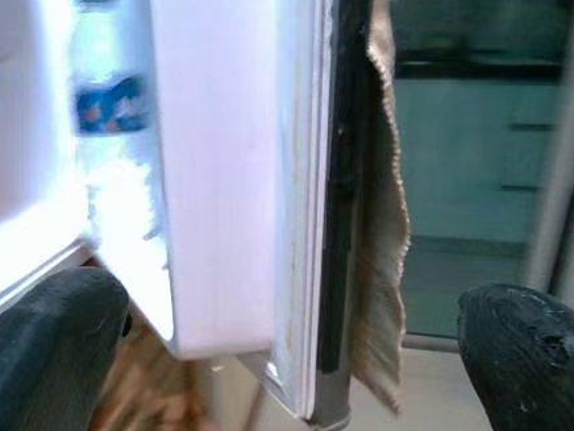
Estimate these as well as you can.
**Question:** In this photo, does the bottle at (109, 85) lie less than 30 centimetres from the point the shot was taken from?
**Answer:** no

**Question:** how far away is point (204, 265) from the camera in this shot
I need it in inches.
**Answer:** Roughly 12.4 inches.

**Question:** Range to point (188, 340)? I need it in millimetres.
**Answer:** 330 millimetres from the camera.

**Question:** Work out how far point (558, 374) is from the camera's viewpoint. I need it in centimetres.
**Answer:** The camera is 7.2 centimetres from point (558, 374).

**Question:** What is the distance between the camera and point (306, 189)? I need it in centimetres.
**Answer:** 26.9 centimetres or so.

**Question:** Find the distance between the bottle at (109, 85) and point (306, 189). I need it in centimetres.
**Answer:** They're about 27.1 centimetres apart.

